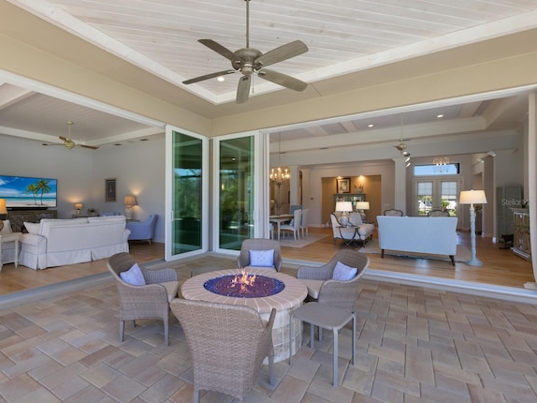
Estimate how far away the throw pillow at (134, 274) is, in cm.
291.0
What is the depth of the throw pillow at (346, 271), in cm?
296.1
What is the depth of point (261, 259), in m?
3.937
